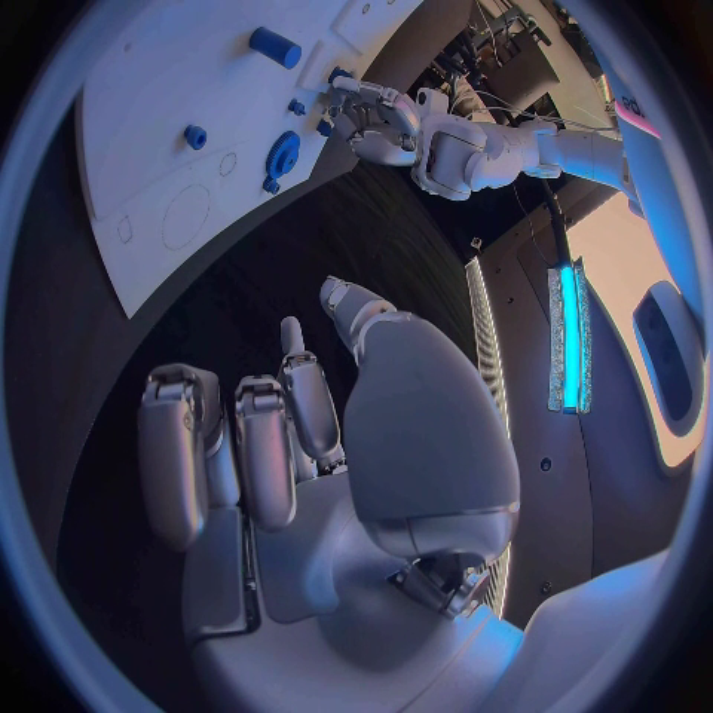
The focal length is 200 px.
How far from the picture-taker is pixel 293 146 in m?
0.209

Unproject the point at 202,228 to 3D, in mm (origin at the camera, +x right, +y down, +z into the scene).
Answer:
(-174, -121, 178)

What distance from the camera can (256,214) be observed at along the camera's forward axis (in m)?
0.298

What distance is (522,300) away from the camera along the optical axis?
146.6cm

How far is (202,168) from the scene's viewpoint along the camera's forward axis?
12.2 cm

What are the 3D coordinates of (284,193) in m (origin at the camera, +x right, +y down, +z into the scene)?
(-0.134, -0.260, 0.337)

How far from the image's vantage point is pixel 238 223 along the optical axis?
26.6 cm

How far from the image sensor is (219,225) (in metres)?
0.206

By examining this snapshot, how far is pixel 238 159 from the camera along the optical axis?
0.517 feet

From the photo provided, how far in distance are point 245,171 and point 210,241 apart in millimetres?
98

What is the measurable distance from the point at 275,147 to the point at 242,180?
5.4cm

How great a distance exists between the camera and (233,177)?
0.171 meters

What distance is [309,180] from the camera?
0.395m

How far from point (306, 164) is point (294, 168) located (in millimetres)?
40

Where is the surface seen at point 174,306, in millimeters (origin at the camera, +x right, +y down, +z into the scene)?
(-255, -57, 218)
